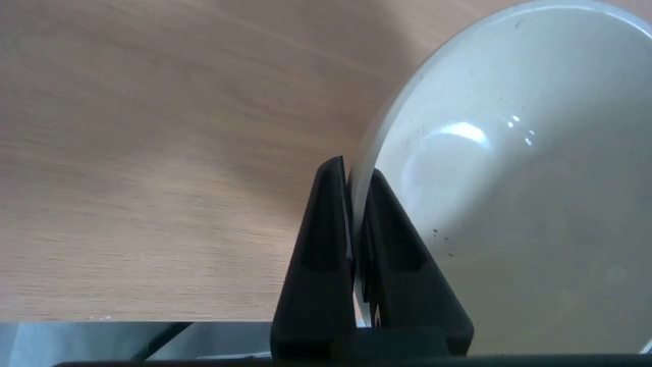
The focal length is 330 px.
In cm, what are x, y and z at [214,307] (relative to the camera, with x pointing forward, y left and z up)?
(14.3, 4.8, -5.2)

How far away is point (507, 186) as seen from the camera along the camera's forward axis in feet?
0.599

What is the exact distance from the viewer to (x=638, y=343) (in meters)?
0.141

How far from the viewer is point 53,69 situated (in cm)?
12.3

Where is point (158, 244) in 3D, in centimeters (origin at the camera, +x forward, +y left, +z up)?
(13.4, 6.8, -2.3)

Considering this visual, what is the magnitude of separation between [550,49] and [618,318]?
0.125m

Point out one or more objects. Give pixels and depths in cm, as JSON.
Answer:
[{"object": "bowl", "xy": [509, 204], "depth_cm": 18.3}]

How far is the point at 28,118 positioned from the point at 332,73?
13.3 centimetres

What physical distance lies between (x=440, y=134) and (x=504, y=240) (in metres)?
0.070

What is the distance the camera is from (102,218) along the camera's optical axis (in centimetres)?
12.6

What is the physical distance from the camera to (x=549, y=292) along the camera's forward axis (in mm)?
167

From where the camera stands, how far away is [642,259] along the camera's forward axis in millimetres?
152

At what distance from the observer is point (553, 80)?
149 mm

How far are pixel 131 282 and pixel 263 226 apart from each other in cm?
5.7

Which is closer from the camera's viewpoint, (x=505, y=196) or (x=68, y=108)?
(x=68, y=108)

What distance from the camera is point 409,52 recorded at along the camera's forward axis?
0.210 metres

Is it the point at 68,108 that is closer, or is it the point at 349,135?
the point at 68,108
